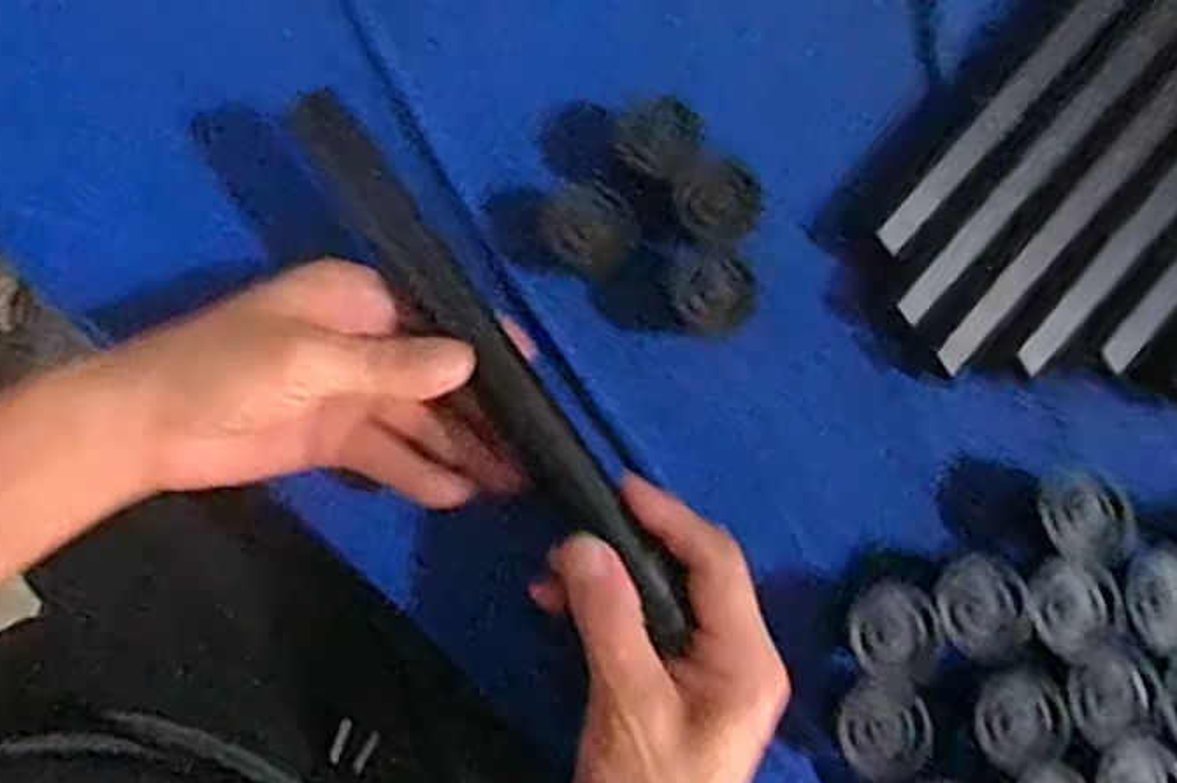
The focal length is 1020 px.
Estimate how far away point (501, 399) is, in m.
0.384
